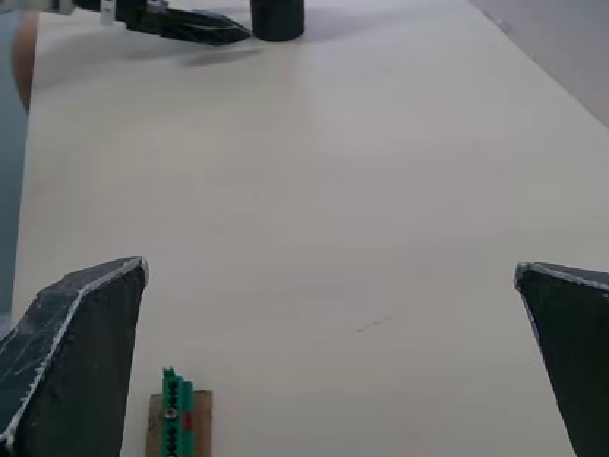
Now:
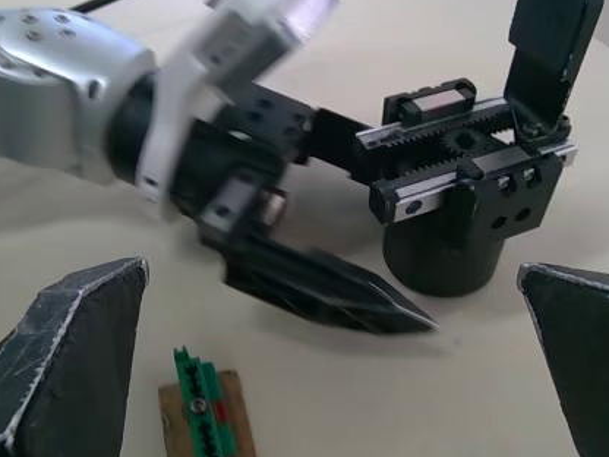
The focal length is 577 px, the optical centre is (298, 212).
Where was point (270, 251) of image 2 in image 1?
moved
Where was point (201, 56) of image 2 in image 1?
moved
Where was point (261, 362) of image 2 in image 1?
[231, 387]
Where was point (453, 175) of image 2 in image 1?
moved
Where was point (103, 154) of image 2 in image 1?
moved
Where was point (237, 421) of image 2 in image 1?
[200, 430]
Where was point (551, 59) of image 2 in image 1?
moved
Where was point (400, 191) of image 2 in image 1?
moved
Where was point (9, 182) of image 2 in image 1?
[76, 212]
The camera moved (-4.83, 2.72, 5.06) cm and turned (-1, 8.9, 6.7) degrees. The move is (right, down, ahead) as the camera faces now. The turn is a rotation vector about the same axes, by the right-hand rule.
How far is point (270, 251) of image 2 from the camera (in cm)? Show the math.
Same point in image 1: it moved, so can't triangulate
Estimated depth: about 19.3 cm
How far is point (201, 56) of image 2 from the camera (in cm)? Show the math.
Same point in image 1: it moved, so can't triangulate
Estimated depth: about 18.3 cm
